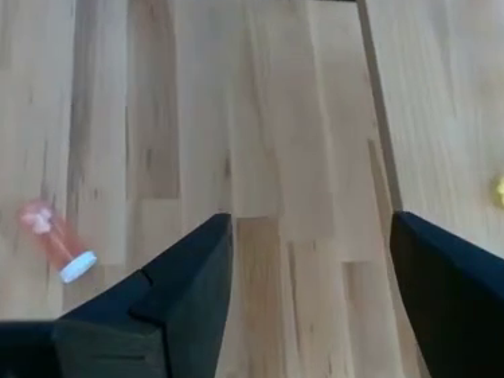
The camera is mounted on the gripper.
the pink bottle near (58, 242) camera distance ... 328 millimeters
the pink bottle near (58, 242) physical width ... 24 millimeters
